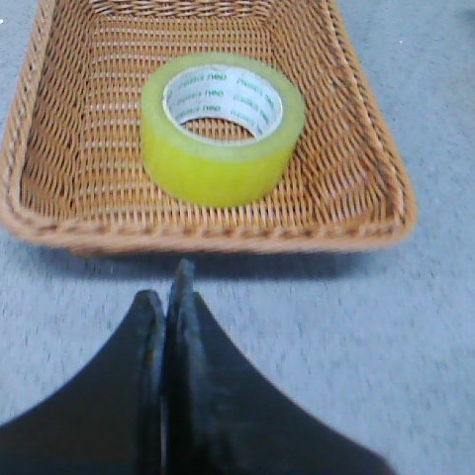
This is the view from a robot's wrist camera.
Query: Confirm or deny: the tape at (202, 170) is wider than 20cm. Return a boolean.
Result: false
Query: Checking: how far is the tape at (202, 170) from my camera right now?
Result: It's 30.1cm away.
